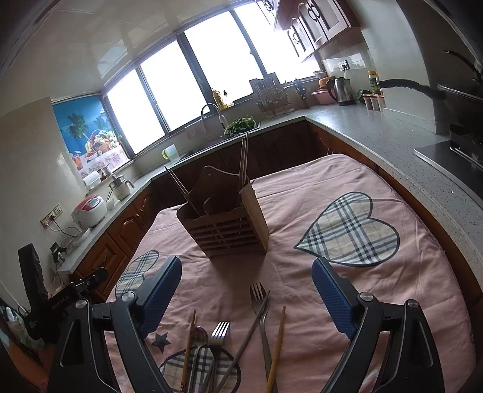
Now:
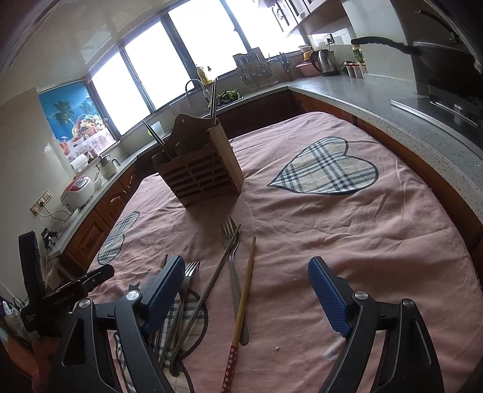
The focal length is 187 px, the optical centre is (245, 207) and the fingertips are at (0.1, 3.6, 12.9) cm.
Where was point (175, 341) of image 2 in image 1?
[209, 391]
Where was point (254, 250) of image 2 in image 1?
[284, 319]
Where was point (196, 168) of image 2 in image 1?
[224, 228]
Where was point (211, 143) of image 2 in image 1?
[241, 207]
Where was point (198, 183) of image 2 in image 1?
[225, 241]
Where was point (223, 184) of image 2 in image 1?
[250, 244]
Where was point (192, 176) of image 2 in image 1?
[219, 234]
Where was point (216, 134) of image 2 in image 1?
[246, 197]
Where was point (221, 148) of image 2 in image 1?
[250, 211]
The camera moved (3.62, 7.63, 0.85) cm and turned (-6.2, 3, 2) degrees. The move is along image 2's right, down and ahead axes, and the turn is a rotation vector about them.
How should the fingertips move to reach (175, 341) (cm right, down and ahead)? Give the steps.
Match in image 1: (209, 391)
Lens distortion: too large to triangulate
Estimated depth ≈ 17.5 cm
Right of the camera ≈ -8.7 cm
Down from the camera ≈ 16.6 cm
From the fingertips = (right, down, depth) − fingertips = (-8.7, 16.6, 17.5) − (0.1, 3.6, 12.9) = (-8.8, 13.0, 4.6) cm
Would closing now pinch that exact spot? no
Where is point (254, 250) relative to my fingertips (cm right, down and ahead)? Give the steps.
Match in image 1: (284, 319)
Lens distortion: too large to triangulate
Estimated depth ≈ 24.0 cm
Right of the camera ≈ 1.2 cm
Down from the camera ≈ 5.7 cm
From the fingertips = (right, down, depth) − fingertips = (1.2, 5.7, 24.0) − (0.1, 3.6, 12.9) = (1.1, 2.1, 11.1) cm
Would closing now pinch that exact spot? no
